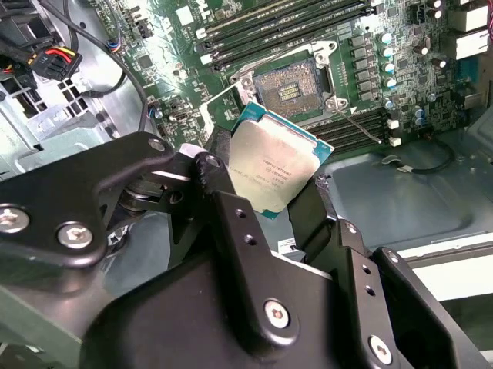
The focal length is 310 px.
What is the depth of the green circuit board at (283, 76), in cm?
28.9
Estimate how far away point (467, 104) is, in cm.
26.9
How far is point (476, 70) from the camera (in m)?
0.264
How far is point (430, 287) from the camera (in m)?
0.208
